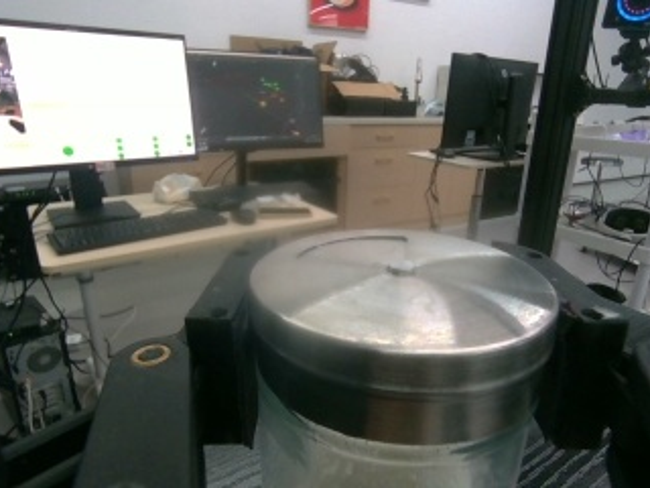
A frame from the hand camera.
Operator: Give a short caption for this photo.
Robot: Gripper holding a lidded jar in an office
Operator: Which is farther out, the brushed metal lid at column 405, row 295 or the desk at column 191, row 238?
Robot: desk
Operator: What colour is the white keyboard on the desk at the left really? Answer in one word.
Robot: Black
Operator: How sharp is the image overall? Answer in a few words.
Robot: Slightly soft and grainy
